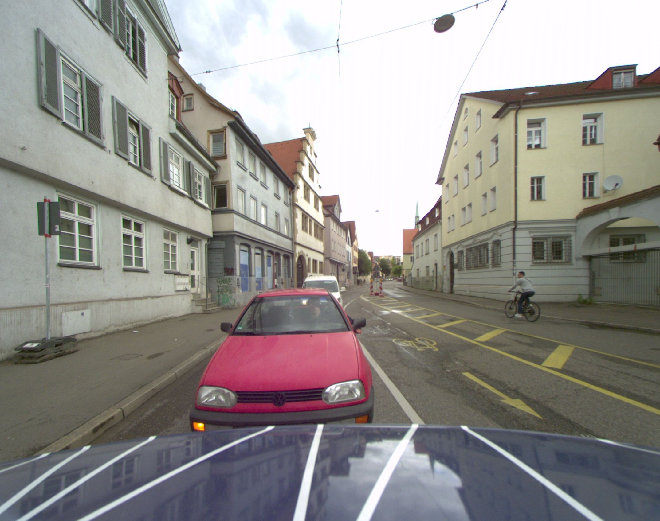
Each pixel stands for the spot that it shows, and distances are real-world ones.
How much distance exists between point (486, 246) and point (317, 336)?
18684 mm

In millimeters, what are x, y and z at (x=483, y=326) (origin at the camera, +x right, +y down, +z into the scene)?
(5206, 2260, 9508)

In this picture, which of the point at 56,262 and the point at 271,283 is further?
the point at 271,283

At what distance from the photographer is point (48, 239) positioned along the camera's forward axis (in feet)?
16.5

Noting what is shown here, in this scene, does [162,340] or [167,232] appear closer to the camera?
[162,340]

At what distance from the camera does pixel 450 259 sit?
26667 millimetres

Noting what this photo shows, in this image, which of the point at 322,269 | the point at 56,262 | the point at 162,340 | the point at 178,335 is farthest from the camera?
the point at 322,269

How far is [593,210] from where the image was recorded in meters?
15.0

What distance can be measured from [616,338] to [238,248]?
14547mm

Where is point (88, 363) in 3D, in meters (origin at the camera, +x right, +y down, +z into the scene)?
(-4.70, 2.00, 5.13)

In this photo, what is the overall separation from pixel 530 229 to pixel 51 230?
19.5m

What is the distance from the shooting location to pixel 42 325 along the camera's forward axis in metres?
4.91

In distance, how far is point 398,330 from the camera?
8.84m

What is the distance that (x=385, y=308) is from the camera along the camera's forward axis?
1545cm

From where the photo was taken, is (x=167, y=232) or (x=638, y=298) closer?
(x=167, y=232)

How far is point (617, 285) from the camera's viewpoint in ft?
50.4

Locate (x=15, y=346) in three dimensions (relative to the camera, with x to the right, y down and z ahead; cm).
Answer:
(-582, 158, 486)

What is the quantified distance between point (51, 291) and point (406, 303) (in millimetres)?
16853

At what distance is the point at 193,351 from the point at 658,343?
11402 millimetres

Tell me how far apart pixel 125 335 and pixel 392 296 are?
69.6ft

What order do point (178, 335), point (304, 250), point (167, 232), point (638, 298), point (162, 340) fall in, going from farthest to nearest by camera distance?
point (304, 250)
point (638, 298)
point (167, 232)
point (178, 335)
point (162, 340)

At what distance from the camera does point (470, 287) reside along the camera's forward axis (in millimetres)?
21350

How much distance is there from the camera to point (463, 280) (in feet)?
74.7
